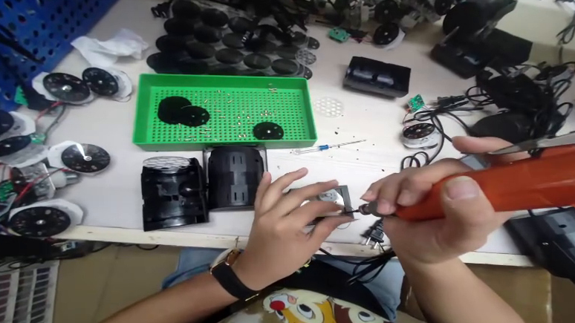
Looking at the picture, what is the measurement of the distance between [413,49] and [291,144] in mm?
396

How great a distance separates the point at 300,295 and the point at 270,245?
102mm

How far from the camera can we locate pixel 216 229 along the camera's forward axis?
1.000 ft

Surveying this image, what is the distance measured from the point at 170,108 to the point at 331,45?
0.340 meters

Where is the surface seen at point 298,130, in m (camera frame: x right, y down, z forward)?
(0.017, -0.064, 0.383)

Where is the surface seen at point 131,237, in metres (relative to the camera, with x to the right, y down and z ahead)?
(-0.193, 0.125, 0.293)

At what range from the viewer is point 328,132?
39.9cm

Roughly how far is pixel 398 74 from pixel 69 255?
1.299 m

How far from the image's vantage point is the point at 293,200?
0.736 ft

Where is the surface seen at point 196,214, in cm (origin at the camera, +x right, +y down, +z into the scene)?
(-10.6, 8.2, 27.8)

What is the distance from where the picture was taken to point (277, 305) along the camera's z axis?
0.219 metres

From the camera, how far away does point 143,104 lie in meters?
0.363

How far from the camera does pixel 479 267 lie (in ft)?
1.493

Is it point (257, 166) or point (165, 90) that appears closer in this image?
point (257, 166)

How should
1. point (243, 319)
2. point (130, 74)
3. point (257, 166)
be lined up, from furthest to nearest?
point (130, 74) → point (257, 166) → point (243, 319)

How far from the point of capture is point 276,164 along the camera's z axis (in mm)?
361

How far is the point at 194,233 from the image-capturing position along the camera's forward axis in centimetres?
30.1

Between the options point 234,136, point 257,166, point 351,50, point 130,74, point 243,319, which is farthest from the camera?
point 351,50

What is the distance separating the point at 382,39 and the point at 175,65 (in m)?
0.387

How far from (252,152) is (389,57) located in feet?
1.276

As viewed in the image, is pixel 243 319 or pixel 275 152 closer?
pixel 243 319

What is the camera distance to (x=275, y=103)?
40.3cm

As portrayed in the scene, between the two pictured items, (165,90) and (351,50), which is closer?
(165,90)
